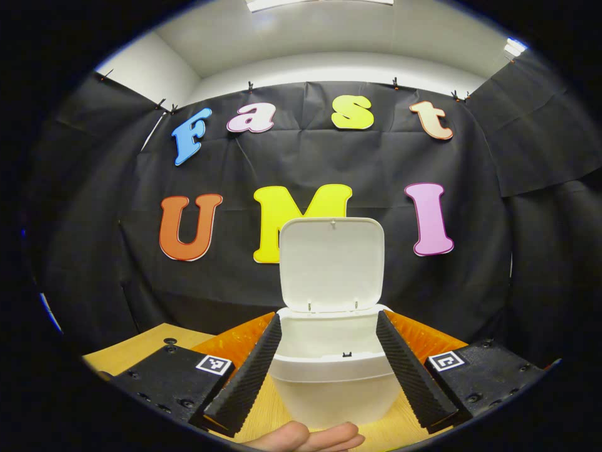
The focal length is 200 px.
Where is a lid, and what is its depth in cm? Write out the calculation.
Pixel: (330, 247)
Opposite edges: (279, 264), (383, 264)
Span in the image = 383 - 279 = 104 px
Real span: about 16.7 cm
Depth = focal length * real span / span in the image = 200 * 16.7 / 104 = 32.1 cm
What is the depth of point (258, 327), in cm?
11.8
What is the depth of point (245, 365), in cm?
7.1
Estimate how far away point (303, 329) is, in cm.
30.9
